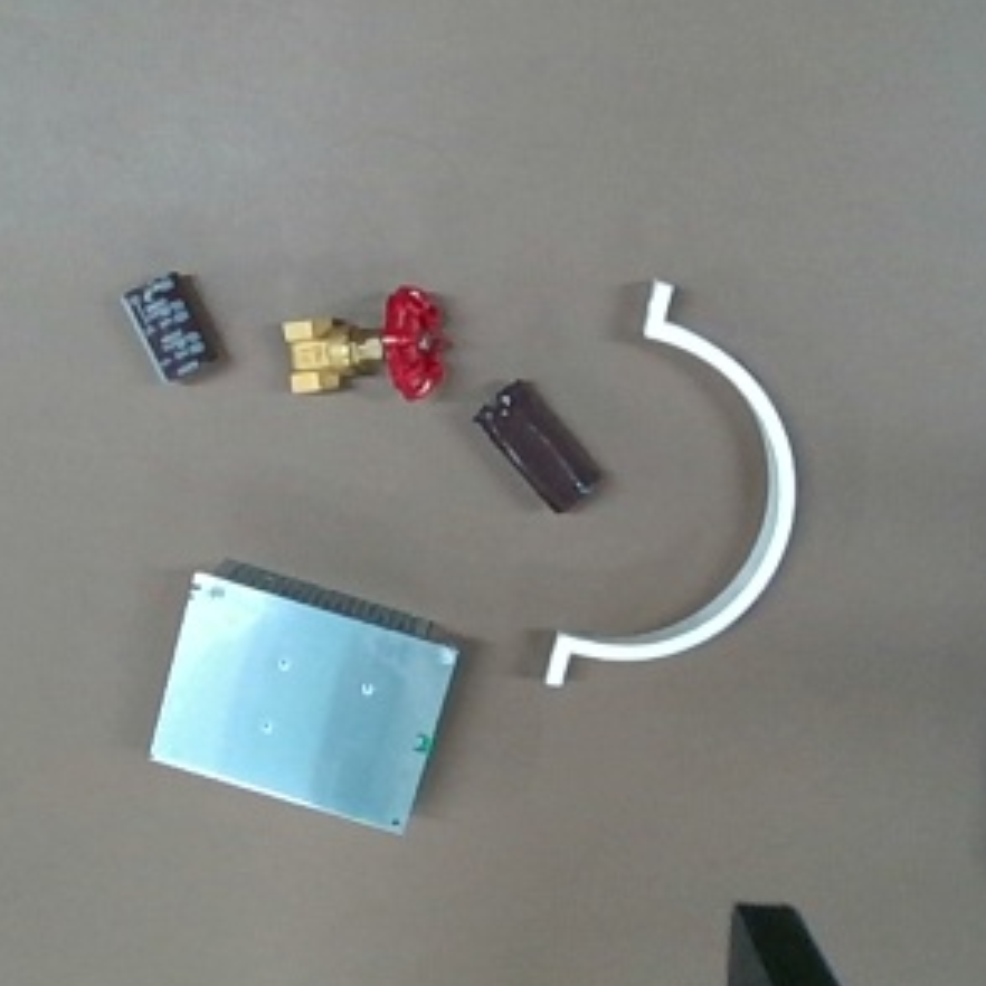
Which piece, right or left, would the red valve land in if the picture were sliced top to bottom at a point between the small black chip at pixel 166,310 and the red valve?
right
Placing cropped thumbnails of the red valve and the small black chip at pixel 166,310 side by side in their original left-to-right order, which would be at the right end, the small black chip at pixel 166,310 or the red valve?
the red valve
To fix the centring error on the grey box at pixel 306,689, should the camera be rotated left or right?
left
